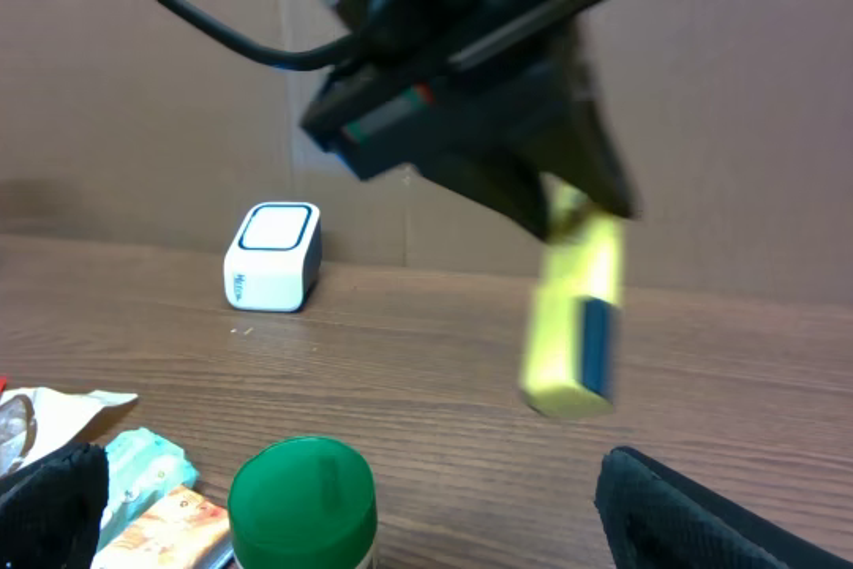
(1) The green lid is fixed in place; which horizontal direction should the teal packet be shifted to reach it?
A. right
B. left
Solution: A.
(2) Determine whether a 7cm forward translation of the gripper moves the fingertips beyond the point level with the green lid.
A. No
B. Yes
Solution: A.
